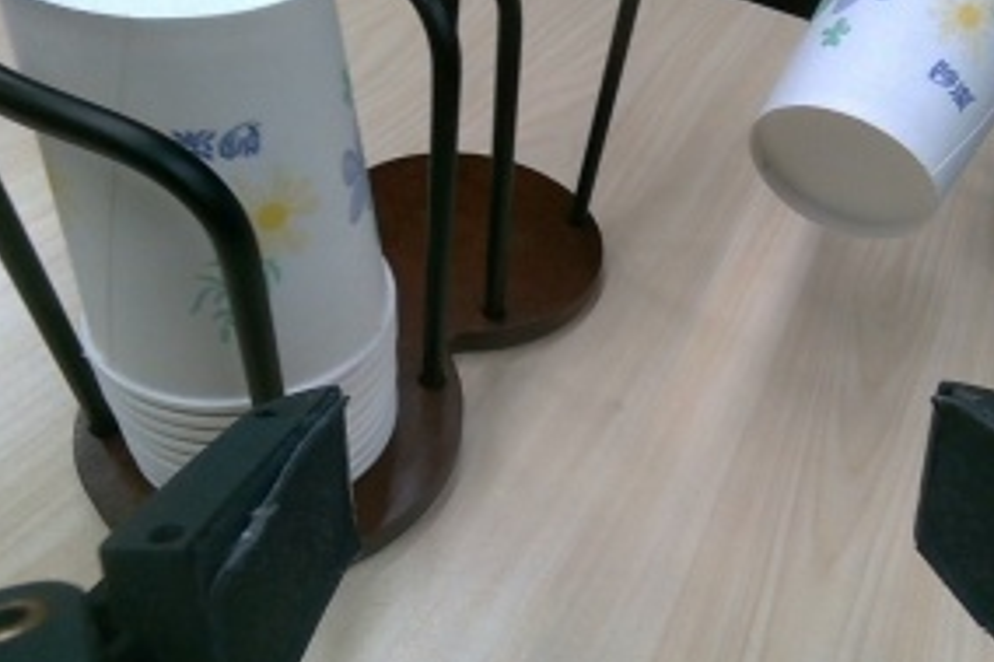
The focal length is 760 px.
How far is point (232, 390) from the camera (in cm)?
16.2
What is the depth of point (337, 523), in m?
0.094
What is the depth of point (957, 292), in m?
0.325
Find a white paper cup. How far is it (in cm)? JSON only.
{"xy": [915, 54], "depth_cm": 18.3}
